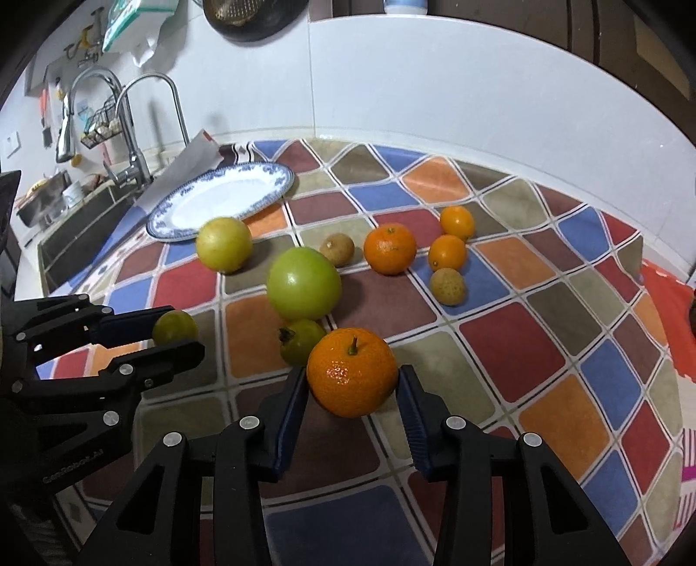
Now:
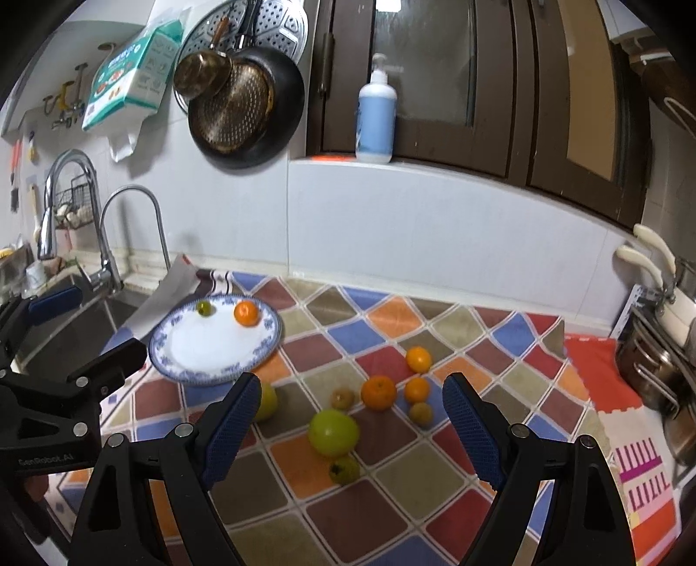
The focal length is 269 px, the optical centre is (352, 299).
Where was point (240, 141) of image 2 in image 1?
[254, 11]
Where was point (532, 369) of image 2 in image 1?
[605, 281]
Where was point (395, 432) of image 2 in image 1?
[408, 308]
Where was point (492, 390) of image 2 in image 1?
[554, 286]
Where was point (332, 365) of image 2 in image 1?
[341, 219]
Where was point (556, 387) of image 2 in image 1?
[632, 314]
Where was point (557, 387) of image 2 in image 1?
[634, 314]
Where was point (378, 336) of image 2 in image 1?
[411, 199]
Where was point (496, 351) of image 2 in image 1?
[561, 245]
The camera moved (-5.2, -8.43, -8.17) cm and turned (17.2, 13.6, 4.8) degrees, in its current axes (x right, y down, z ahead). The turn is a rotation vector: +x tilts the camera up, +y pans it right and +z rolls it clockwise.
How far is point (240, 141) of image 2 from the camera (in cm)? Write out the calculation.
In image 1: (254, 11)
Lens distortion: too large to triangulate
Estimated depth ≈ 33.6 cm
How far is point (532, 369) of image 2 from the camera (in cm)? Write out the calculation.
In image 1: (605, 281)
Lens distortion: too large to triangulate
Estimated depth ≈ 35.0 cm
